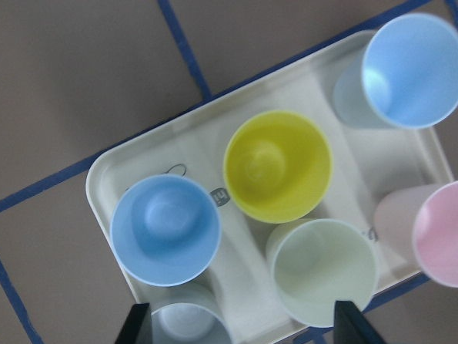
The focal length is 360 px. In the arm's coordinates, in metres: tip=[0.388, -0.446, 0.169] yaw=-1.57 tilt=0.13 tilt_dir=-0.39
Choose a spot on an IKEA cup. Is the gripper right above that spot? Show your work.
IKEA cup: pixel (277, 158)
Spot straight below the gripper: (220, 250)
Offset right in the image ≈ 0.049 m
Offset up in the image ≈ 0.081 m
Image right, in the arm's axes = (cos(yaw), sin(yaw)) = (cos(-1.57), sin(-1.57)) = (0.001, -1.000)
Image up, in the arm's axes = (-sin(yaw), cos(yaw)) = (1.000, 0.001)
Move = offset right × image right + offset up × image up = 0.049 × (0.001, -1.000) + 0.081 × (1.000, 0.001) = (0.081, -0.049) m
New position = tip + move = (0.388, -0.446) + (0.081, -0.049) = (0.469, -0.495) m
Distance to move = √(0.081² + (-0.049)²) = 0.095 m
Lined up (within 0.02 m)? 0.095 ≥ 0.02, so no
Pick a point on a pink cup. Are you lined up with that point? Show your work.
Pink cup: pixel (416, 219)
Spot straight below the gripper: (220, 250)
Offset right in the image ≈ 0.134 m
Offset up in the image ≈ 0.032 m
Image right, in the arm's axes = (cos(yaw), sin(yaw)) = (cos(-1.57), sin(-1.57)) = (0.001, -1.000)
Image up, in the arm's axes = (-sin(yaw), cos(yaw)) = (1.000, 0.001)
Move = offset right × image right + offset up × image up = 0.134 × (0.001, -1.000) + 0.032 × (1.000, 0.001) = (0.032, -0.134) m
New position = tip + move = (0.388, -0.446) + (0.032, -0.134) = (0.420, -0.580) m
Distance to move = √(0.032² + (-0.134)²) = 0.138 m
Lined up (within 0.02 m)? 0.138 ≥ 0.02, so no
